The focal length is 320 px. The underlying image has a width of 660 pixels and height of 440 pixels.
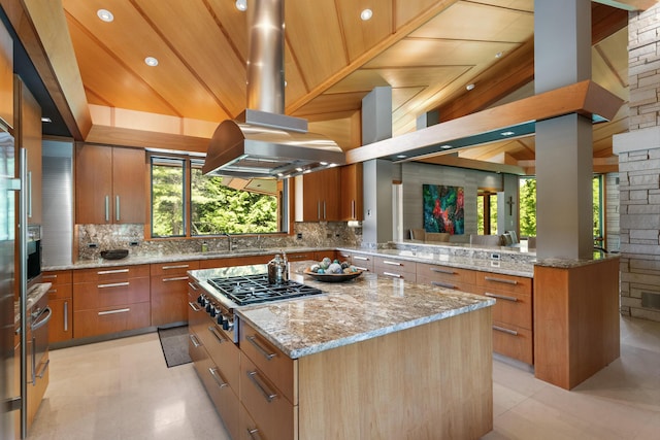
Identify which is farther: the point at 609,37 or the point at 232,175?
the point at 609,37

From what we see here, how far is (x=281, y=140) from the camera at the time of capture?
2053mm

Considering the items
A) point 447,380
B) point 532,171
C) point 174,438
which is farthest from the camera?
point 532,171

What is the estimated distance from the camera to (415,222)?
289 inches

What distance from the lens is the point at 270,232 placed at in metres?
5.49

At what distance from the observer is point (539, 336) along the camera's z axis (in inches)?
107

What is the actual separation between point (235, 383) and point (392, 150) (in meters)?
3.62

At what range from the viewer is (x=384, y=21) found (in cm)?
327

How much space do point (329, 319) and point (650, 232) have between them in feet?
16.2

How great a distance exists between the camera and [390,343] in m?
1.50

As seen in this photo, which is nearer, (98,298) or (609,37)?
(98,298)

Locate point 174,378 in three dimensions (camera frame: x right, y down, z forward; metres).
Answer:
(-1.35, 1.38, 2.81)

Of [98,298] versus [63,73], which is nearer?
[63,73]

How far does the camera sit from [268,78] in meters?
2.67

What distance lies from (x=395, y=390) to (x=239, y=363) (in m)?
0.83

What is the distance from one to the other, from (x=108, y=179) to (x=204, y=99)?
158 cm

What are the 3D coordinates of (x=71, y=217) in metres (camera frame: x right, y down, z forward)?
(-2.98, -0.02, 3.73)

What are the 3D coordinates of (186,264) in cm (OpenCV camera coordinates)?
(-183, 56, 412)

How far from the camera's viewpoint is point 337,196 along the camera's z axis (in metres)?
5.57

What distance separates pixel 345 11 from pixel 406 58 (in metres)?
1.20

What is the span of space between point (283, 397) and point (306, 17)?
3314 mm

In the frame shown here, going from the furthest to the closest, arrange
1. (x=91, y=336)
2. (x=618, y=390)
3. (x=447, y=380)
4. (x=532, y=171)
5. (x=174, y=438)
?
(x=532, y=171) > (x=91, y=336) > (x=618, y=390) > (x=174, y=438) > (x=447, y=380)

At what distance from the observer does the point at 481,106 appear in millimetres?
6387
